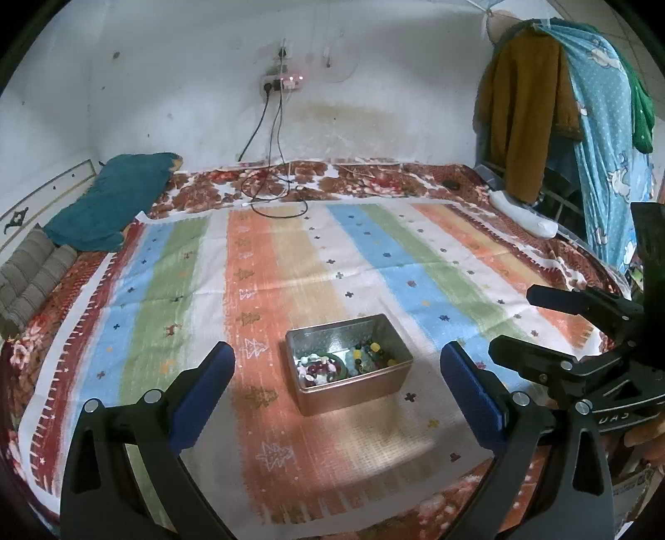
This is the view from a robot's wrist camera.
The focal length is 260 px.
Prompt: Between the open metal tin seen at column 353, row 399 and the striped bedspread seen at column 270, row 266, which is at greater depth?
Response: The more distant is the striped bedspread.

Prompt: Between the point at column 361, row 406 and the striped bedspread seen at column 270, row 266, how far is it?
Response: Straight line: 35.1 cm.

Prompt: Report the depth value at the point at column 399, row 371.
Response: Somewhere near 28.6 cm.

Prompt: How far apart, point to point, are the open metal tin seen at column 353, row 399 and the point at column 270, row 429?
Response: I get 10.9 cm.

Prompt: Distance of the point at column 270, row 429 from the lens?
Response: About 25.5 cm.

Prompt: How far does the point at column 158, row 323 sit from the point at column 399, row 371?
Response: About 39.8 cm.

